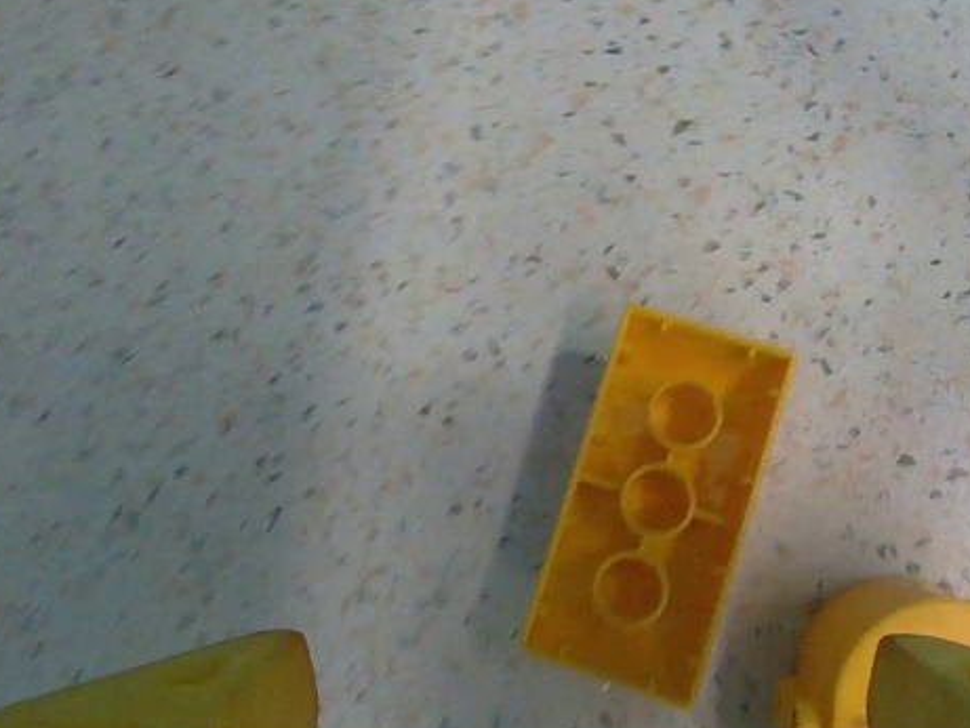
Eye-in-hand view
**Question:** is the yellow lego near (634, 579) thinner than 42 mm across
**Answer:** yes

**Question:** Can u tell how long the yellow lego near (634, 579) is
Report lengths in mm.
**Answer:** Approximately 63 mm.

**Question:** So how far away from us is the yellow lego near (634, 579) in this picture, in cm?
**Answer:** Around 14.4 cm.

